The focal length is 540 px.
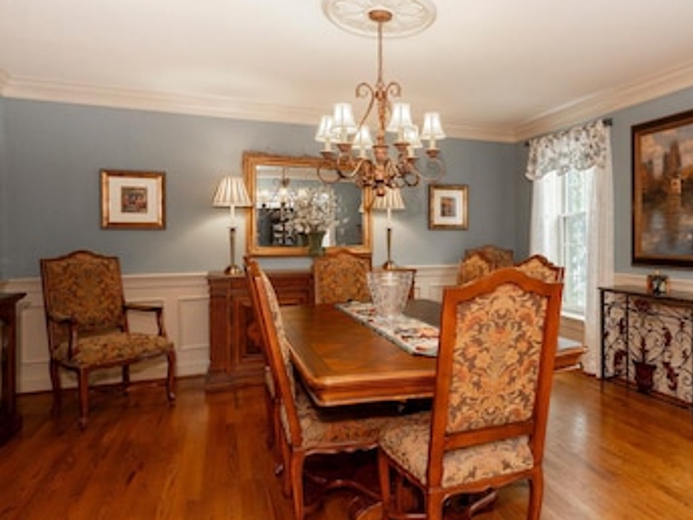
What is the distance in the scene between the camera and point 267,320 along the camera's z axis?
2.19m

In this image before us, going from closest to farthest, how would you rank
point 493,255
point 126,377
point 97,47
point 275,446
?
point 275,446
point 97,47
point 126,377
point 493,255

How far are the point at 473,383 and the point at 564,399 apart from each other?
2415 mm

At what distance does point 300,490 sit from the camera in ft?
7.30

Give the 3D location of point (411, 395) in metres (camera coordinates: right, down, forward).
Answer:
(0.24, 0.47, 1.88)

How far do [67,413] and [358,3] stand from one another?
3.38 meters

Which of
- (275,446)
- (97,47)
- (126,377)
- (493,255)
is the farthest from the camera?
(493,255)

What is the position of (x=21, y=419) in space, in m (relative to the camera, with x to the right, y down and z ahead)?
(-2.03, 1.02, 4.03)

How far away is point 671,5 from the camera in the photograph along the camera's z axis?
2.43 meters

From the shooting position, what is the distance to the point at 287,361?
2.30m

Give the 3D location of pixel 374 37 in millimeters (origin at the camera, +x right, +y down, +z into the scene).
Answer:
(189, -1303, 3126)

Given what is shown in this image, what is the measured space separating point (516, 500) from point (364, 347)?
3.31 ft

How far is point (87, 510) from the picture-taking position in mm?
2677

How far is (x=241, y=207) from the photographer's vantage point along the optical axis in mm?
4938

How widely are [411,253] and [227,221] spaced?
1.74 m

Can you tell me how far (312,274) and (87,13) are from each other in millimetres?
2252

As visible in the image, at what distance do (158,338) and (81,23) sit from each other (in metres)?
2.08

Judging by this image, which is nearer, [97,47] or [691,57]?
[691,57]

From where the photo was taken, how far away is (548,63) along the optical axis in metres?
3.45

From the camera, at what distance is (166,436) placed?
11.8 ft

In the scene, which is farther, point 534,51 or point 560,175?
point 560,175

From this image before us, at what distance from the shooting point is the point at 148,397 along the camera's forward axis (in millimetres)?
4492
